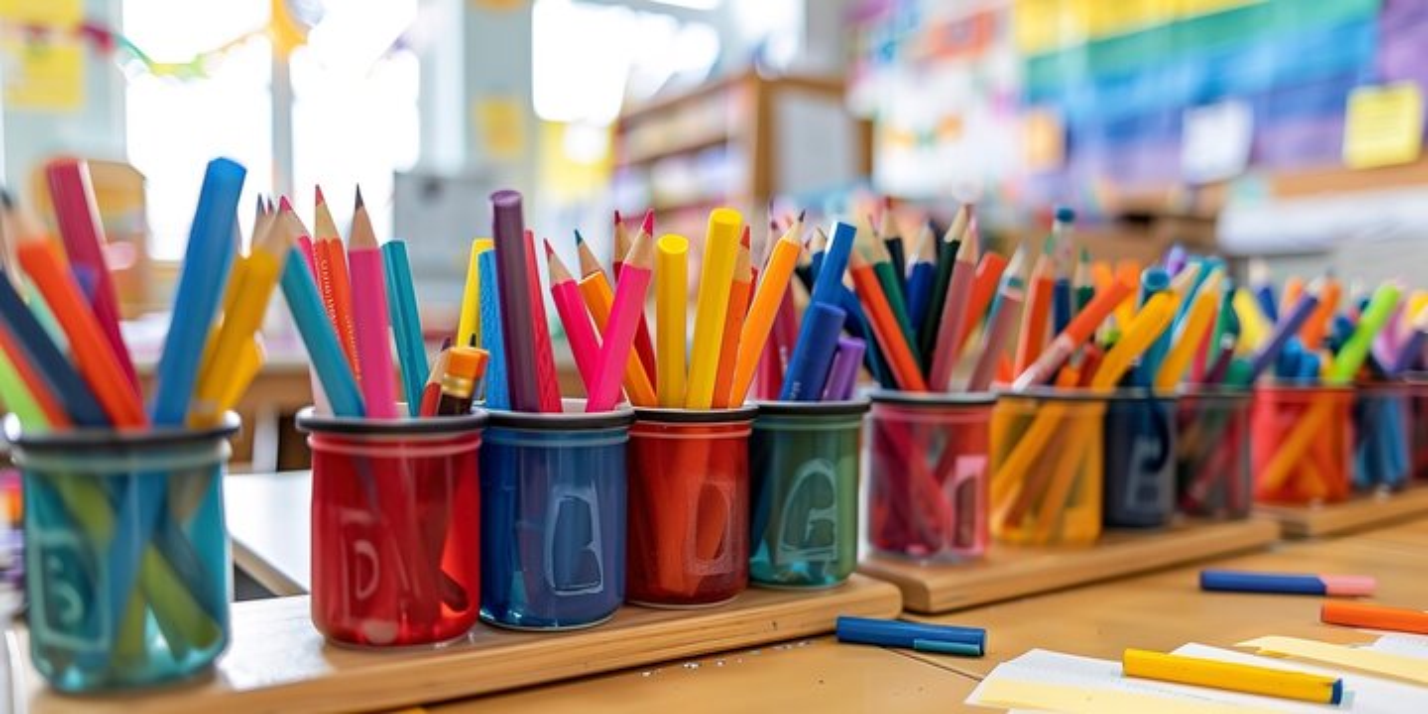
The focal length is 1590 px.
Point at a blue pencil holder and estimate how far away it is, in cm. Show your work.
Position in the image: (125, 554)
Endpoints: (123, 433), (125, 687)
Size in the image = sqrt((125 - 123)^2 + (687 - 433)^2) = 254 px
True size: about 9.7 cm
Depth = focal length * true size / size in the image = 1590 * 9.7 / 254 = 60.7 cm
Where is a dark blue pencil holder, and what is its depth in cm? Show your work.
Position in the image: (554, 518)
Endpoints: (546, 629), (568, 403)
Size in the image = sqrt((568 - 546)^2 + (629 - 403)^2) = 227 px
True size: about 10.1 cm
Depth = focal length * true size / size in the image = 1590 * 10.1 / 227 = 70.7 cm
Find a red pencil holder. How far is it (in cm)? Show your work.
Position in the image: (395, 528)
Endpoints: (393, 421), (395, 645)
Size in the image = sqrt((395 - 393)^2 + (645 - 421)^2) = 224 px
True size: about 9.4 cm
Depth = focal length * true size / size in the image = 1590 * 9.4 / 224 = 66.7 cm
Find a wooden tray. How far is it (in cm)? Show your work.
Position in the image: (1062, 562)
Endpoints: (859, 570), (1276, 530)
Size in the image = sqrt((1276 - 859)^2 + (570 - 530)^2) = 419 px
True size: about 22.9 cm
Depth = focal length * true size / size in the image = 1590 * 22.9 / 419 = 86.9 cm
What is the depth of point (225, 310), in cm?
63.2
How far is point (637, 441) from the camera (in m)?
0.748
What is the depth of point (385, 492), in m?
0.664
